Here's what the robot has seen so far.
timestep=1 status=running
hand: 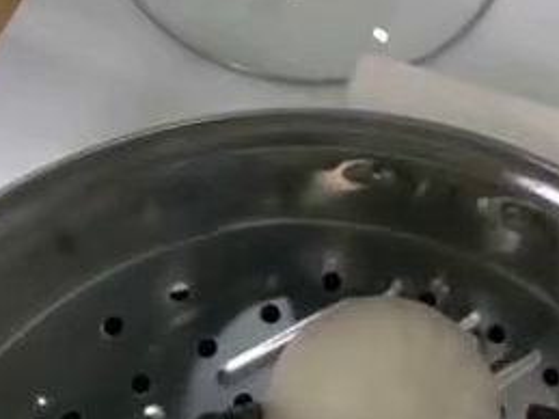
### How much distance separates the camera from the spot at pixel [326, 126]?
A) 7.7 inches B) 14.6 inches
A) 7.7 inches

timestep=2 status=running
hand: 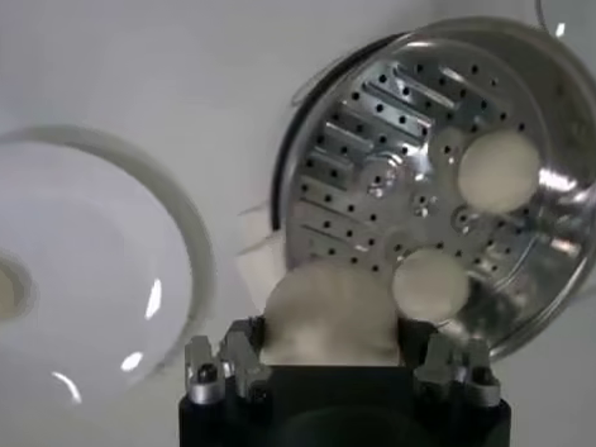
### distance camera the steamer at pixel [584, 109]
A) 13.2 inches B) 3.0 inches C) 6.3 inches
A) 13.2 inches

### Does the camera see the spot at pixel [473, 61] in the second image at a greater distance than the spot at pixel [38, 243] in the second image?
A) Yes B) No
B) No

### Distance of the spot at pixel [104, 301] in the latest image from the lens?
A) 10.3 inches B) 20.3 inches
B) 20.3 inches

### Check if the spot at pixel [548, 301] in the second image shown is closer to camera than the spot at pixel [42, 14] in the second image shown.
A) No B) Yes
B) Yes

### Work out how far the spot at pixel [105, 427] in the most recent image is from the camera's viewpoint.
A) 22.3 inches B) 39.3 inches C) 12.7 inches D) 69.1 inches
A) 22.3 inches

